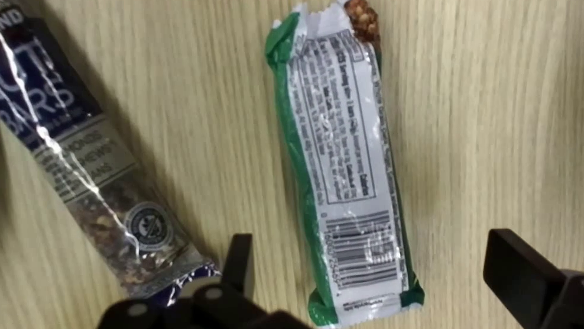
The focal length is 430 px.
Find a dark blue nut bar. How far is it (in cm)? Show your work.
Position in the image: (61, 139)
Edge pixels: (33, 157), (100, 105)
Size in pixels = sqrt((100 - 33)^2 + (157 - 105)^2) = 85 px
Physical size ≈ 3.2 cm
Depth = focal length * physical size / size in pixels = 430 * 3.2 / 85 = 16.2 cm
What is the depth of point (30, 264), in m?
0.200
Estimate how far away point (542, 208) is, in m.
0.195
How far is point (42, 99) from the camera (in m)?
0.157
